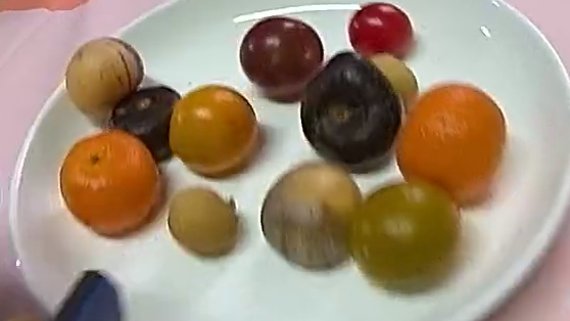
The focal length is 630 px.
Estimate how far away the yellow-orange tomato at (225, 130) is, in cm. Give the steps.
Actual size ≈ 3.9 cm
Opposite edges: (170, 130), (257, 130)
Size in pixels = 257 - 170 = 87 px
Distance from the camera = focal length × actual size / size in pixels = 630 × 3.9 / 87 = 28.2 cm
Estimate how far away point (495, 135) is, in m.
0.233
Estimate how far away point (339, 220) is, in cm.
22.9
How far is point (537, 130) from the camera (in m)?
0.263
